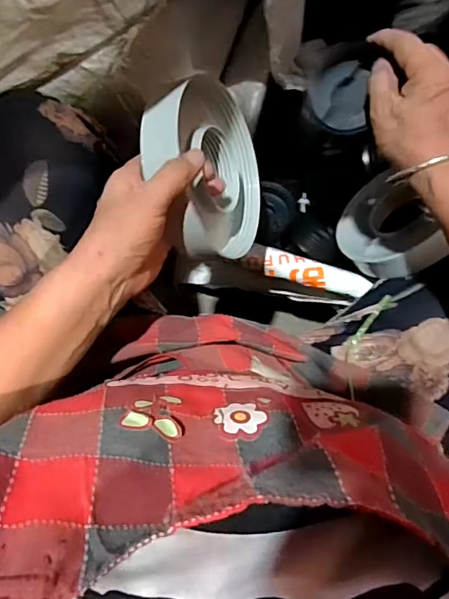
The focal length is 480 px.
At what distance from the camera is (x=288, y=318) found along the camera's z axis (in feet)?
2.674

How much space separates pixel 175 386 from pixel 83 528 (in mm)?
112

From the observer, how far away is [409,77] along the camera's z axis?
363 millimetres

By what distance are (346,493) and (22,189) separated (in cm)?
30.5

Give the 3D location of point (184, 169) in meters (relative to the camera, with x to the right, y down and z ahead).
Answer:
(-0.028, -0.090, 0.330)

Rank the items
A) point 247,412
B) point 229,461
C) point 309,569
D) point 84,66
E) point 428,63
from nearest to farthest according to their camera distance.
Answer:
point 309,569
point 229,461
point 247,412
point 428,63
point 84,66

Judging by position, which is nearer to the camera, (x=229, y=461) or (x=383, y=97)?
(x=229, y=461)

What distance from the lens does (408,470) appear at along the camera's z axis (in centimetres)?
24.4

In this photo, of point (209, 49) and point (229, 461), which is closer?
point (229, 461)

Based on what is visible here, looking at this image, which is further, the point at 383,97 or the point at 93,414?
the point at 383,97

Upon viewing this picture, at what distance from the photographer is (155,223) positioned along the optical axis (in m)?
0.328

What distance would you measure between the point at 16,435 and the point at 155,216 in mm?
163

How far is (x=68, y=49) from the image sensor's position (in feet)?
1.177

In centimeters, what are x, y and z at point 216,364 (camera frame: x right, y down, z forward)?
(-0.7, 5.8, 42.7)

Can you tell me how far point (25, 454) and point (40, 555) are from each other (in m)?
0.055

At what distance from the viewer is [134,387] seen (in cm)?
28.6

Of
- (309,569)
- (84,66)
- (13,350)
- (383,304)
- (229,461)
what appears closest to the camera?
(309,569)

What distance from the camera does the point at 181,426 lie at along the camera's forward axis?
25.9 cm

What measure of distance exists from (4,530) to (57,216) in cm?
25.4

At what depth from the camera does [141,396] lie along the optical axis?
0.276 metres

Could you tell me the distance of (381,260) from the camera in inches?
20.88

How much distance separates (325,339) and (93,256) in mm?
269

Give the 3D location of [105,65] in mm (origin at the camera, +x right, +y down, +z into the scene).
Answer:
(-106, -209, 426)
